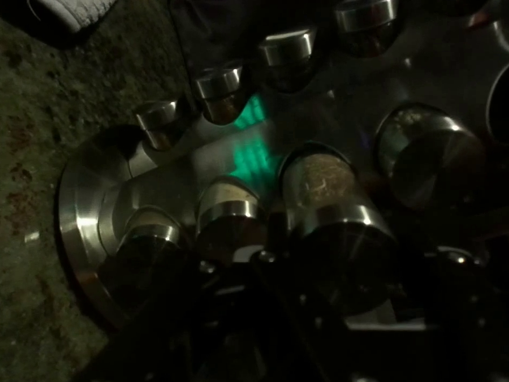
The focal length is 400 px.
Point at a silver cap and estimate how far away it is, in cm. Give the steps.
Position in the image: (285, 47)
Edges: (260, 53), (314, 41)
Size in pixels = sqrt((314 - 260)^2 + (53 - 41)^2) = 55 px
Actual size: about 3.8 cm
Depth = focal length * actual size / size in pixels = 400 * 3.8 / 55 = 27.6 cm
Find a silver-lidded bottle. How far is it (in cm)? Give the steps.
Position in the image: (367, 20)
Edges: (337, 28), (398, 28)
Size in pixels = 398 - 337 = 61 px
Actual size: about 4.0 cm
Depth = focal length * actual size / size in pixels = 400 * 4.0 / 61 = 26.2 cm
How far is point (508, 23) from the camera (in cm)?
20.3
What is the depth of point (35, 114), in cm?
28.9
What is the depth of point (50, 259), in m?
0.261
